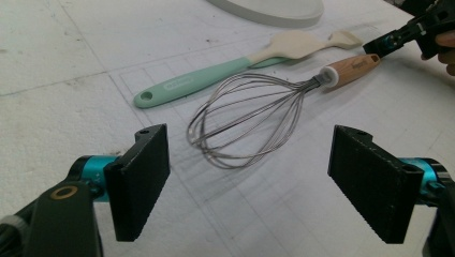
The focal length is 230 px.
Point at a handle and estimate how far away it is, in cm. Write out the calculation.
Pixel: (193, 81)
Edge pixels: (189, 73), (196, 91)
Size in pixels = √((196 - 189)² + (91 - 73)²) = 19 px
Actual size ≈ 1.5 cm
Distance from the camera = focal length × actual size / size in pixels = 230 × 1.5 / 19 = 18.2 cm
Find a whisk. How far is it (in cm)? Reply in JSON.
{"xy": [241, 125], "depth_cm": 17.2}
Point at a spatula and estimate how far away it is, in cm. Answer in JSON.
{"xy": [294, 44], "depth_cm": 24.2}
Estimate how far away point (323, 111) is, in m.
0.205
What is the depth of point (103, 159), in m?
0.075
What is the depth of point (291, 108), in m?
0.198
